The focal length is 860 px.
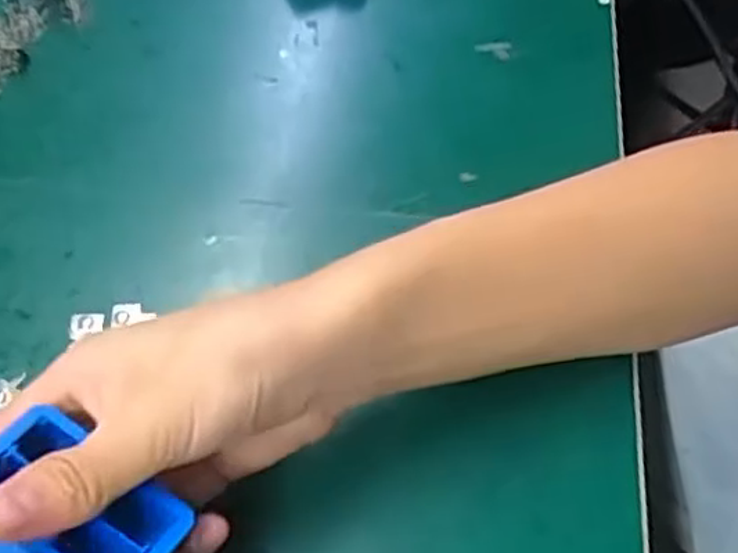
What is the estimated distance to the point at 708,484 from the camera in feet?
1.662

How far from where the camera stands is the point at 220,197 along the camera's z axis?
0.412m

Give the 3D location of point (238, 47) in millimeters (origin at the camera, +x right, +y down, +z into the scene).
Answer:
(-73, -126, 475)

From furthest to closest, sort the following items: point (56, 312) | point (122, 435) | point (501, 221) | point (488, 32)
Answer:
point (488, 32), point (56, 312), point (501, 221), point (122, 435)

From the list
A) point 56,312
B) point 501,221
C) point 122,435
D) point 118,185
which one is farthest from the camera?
point 118,185

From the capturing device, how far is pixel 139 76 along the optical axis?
0.458 metres

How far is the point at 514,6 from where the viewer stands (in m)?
0.492

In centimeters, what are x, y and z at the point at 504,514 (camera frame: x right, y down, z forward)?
(4.9, 8.8, 31.9)

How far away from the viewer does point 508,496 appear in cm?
32.3

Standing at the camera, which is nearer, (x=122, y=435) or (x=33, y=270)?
(x=122, y=435)

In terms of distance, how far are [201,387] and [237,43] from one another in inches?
10.80

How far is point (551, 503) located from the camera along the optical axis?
1.053 feet

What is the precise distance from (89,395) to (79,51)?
273 mm

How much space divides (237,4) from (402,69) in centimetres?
10.9

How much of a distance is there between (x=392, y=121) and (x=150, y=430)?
0.248 meters

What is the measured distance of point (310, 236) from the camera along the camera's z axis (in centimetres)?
40.4

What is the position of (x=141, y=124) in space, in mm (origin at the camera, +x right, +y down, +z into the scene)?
(-118, -79, 440)

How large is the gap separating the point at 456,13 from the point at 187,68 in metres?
0.154

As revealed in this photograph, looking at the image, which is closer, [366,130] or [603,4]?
[366,130]

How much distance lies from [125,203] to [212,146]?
54mm

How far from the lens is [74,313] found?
37.5 centimetres

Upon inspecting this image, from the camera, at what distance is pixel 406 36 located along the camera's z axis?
0.483 meters
